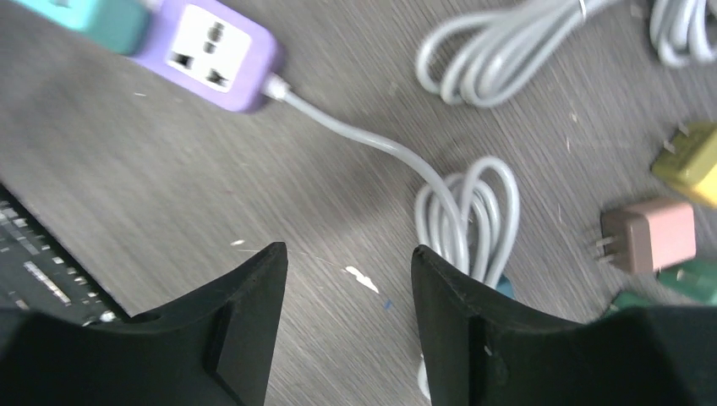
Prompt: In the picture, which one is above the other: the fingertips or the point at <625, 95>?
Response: In the picture, the point at <625, 95> is above the fingertips.

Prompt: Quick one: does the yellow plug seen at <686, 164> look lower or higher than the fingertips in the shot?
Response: The yellow plug seen at <686, 164> is higher in the shot.

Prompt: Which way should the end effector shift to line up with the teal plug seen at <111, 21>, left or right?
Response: I'd say left.

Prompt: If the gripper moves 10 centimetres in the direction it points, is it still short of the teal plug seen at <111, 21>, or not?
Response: No

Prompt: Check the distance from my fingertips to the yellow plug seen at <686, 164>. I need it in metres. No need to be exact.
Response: My estimate: 0.23 metres.

